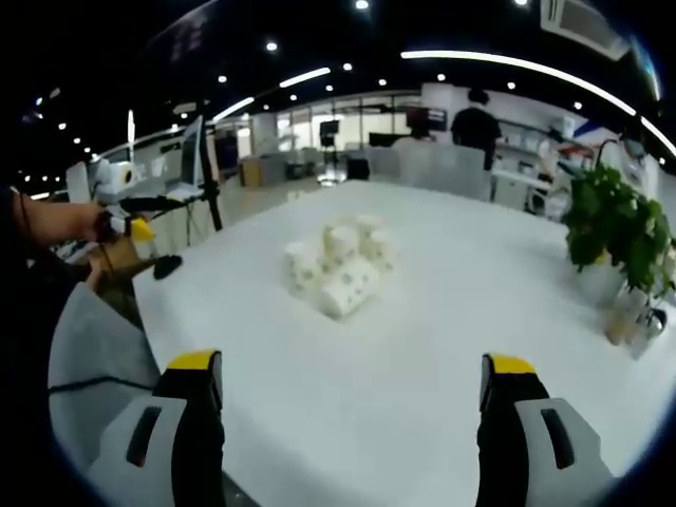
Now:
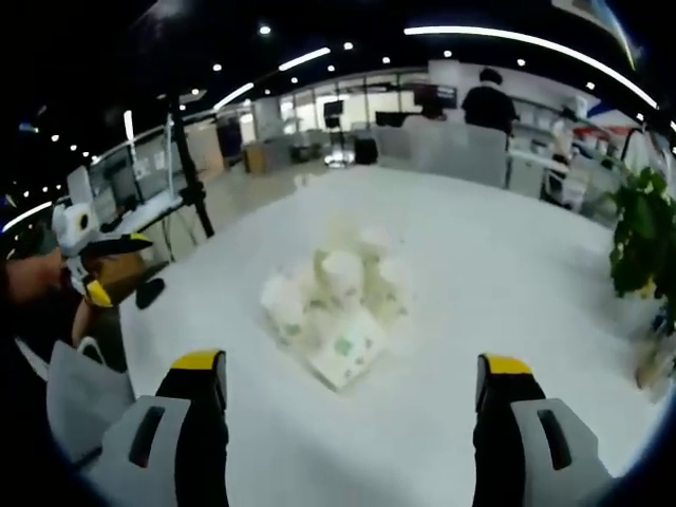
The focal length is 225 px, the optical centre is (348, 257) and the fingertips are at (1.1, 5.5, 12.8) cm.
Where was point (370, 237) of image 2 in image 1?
[366, 220]
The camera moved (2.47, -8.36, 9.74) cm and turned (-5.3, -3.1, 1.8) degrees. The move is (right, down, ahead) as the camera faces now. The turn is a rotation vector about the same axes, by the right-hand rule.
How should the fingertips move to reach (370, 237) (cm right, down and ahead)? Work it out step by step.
Same point in image 1: (366, 220)
Lens distortion: small
Corrected for the turn = (366, 220) rotated by (5.3, 3.1, -1.8) degrees = (377, 197)
Disparity in y = 197 - 237 = -40 px
Pixels from centre = 197 - 257 = -60 px
Depth = (focal length · move down - pixels from centre · move ahead) / disparity = (225 · (-8.36) - (-60) · 9.74) / (-40) = (-1881 - (-584.4)) / (-40) = -1296.6 / (-40) = 32.4 cm
Right of the camera = (x - centre x) · depth / focal length = (370 - 348) · 32.4 / 225 = 3.2 cm
Down from the camera = (y - centre y) · depth / focal length = (237 - 257) · 32.4 / 225 = -2.9 cm
Offset = (right, down, depth) - fingertips = (3.2, -2.9, 32.4) - (1.1, 5.5, 12.8) = (2.1, -8.4, 19.6) cm
Would the fingertips close on that exact spot? no
